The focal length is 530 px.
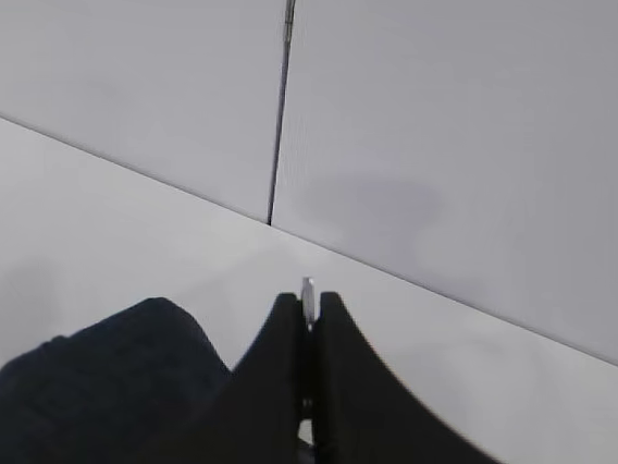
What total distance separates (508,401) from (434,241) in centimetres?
11.7

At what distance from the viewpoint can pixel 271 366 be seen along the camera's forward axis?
8.9cm

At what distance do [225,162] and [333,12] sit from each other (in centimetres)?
16.1

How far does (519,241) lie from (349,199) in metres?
0.117

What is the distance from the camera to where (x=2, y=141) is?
0.475 meters

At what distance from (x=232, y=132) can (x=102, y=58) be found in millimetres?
108

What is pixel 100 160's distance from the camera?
47.2 centimetres

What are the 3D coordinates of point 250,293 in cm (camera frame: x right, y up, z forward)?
(-4.3, -4.5, 39.6)

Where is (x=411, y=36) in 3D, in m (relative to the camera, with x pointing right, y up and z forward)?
(0.054, 0.102, 0.278)

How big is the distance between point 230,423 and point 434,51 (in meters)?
0.250

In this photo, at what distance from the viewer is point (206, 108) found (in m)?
0.379

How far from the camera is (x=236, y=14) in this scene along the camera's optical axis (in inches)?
12.37

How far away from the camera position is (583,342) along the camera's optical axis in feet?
1.276

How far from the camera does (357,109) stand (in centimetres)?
32.4

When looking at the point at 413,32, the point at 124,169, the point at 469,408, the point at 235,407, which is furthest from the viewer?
the point at 124,169

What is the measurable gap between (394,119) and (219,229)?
182 mm

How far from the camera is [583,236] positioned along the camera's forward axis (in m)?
0.324

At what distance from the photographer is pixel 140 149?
446mm

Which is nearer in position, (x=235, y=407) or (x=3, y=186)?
(x=235, y=407)

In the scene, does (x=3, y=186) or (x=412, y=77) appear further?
(x=3, y=186)

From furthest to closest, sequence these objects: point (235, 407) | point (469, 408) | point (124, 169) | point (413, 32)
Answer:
point (124, 169), point (469, 408), point (413, 32), point (235, 407)

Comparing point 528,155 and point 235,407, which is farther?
point 528,155

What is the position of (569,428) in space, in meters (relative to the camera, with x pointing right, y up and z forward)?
(0.170, -0.128, 0.354)
